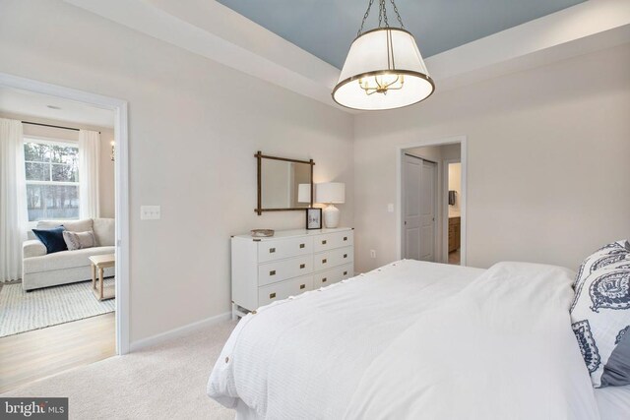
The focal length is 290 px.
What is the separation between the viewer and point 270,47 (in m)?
2.93

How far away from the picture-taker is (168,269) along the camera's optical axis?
260 centimetres

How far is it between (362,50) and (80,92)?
2089mm

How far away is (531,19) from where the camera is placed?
2.71m

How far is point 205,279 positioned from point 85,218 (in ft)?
12.6

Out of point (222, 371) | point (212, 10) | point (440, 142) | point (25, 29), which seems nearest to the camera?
point (222, 371)

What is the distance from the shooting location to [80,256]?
13.9 feet

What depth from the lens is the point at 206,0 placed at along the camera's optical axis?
95.6 inches

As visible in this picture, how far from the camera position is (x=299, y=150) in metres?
3.80

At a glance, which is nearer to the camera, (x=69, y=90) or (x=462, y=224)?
(x=69, y=90)

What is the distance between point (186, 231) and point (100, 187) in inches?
154

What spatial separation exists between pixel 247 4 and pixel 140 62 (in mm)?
1048

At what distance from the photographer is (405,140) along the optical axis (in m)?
4.07

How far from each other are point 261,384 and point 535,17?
3.71 metres

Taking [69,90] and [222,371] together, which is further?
[69,90]

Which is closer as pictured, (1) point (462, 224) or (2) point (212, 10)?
(2) point (212, 10)

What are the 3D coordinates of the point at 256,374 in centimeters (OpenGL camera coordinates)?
(-23, -64, -112)

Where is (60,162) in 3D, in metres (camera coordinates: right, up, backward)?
(-4.49, 0.83, -5.06)

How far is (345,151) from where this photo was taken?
14.7ft

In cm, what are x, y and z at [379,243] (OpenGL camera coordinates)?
(98, -51, -438)

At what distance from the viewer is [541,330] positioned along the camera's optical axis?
1.01 meters

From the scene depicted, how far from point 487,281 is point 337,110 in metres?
3.36

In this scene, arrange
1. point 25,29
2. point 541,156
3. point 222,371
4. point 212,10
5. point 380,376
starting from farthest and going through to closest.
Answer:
point 541,156 → point 212,10 → point 25,29 → point 222,371 → point 380,376
